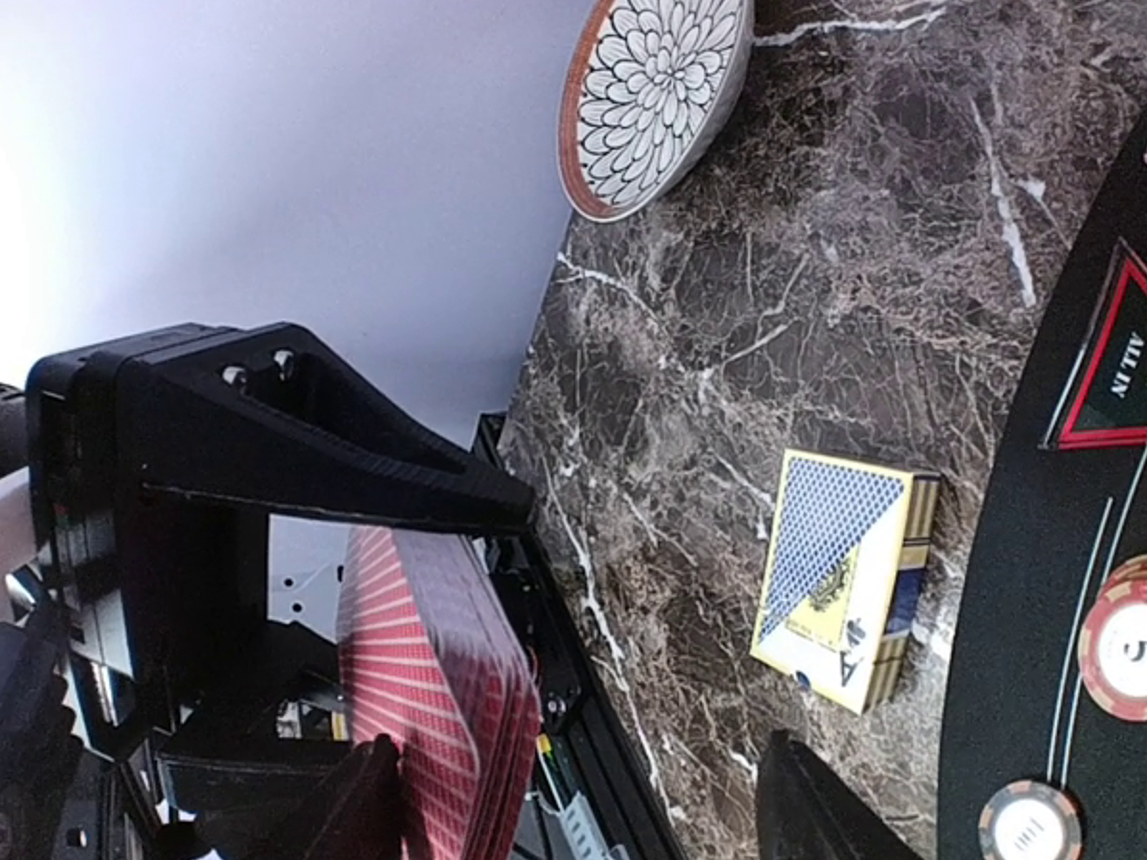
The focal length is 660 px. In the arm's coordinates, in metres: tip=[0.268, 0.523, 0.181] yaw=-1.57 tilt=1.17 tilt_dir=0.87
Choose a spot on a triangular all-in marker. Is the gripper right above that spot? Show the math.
Triangular all-in marker: pixel (1134, 356)
Spot straight below the gripper: (581, 776)
Offset right in the picture: about 0.047 m
Offset up in the picture: about 0.084 m
Picture right, in the arm's axes = (cos(yaw), sin(yaw)) = (cos(-1.57), sin(-1.57)) = (0.001, -1.000)
Picture up, in the arm's axes = (-sin(yaw), cos(yaw)) = (1.000, 0.001)
Move = offset right * picture right + offset up * picture up = 0.047 * (0.001, -1.000) + 0.084 * (1.000, 0.001) = (0.084, -0.047) m
Target = tip + move = (0.268, 0.523) + (0.084, -0.047) = (0.352, 0.476) m
Distance to move = sqrt(0.084^2 + (-0.047)^2) = 0.096 m
Lined up (within 0.02 m)? 0.096 >= 0.02, so no
